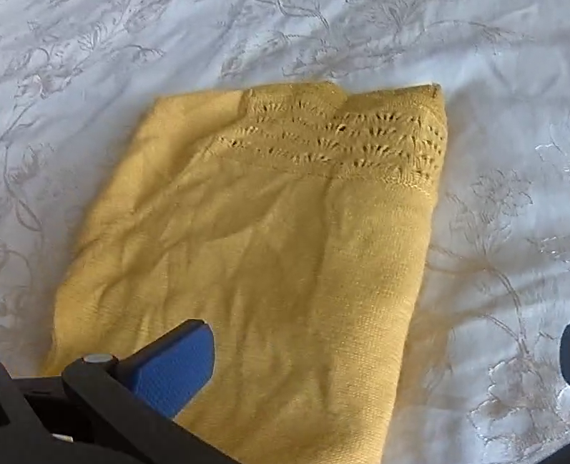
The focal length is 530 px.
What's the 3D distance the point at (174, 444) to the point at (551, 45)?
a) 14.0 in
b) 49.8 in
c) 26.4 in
a
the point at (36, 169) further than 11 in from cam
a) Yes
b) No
a
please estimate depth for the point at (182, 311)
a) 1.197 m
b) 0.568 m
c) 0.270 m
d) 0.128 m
c
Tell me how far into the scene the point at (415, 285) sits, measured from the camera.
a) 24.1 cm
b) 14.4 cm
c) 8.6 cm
a
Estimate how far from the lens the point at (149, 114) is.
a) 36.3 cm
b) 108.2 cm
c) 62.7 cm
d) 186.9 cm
a
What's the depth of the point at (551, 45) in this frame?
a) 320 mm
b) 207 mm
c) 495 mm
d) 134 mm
a
